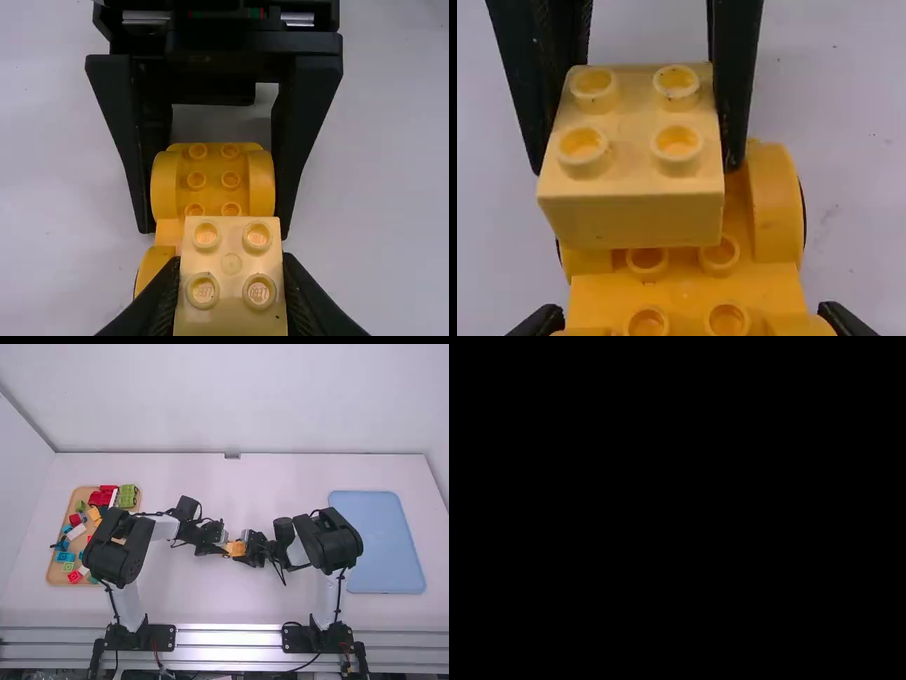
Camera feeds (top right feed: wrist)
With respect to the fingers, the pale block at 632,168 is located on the left.
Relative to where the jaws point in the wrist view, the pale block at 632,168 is 1.7 inches up.
